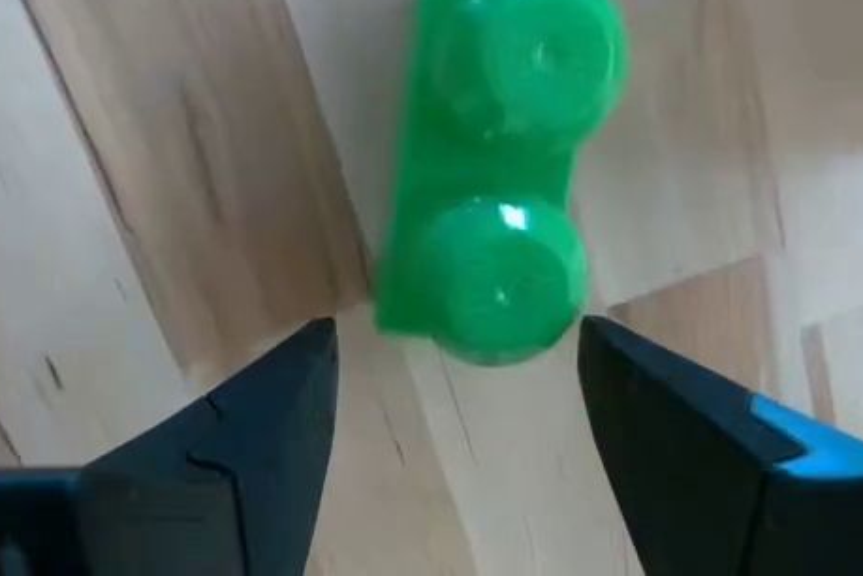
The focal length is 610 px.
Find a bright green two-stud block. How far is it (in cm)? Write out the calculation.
Position in the image: (495, 153)
Edges: (397, 145), (574, 171)
Size in pixels = √((574 − 397)² + (171 − 145)²) = 179 px
Actual size ≈ 3.0 cm
Distance = focal length × actual size / size in pixels = 610 × 3.0 / 179 = 10.2 cm
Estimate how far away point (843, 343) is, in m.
0.143
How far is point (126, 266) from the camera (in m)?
0.117
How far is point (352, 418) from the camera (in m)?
0.129
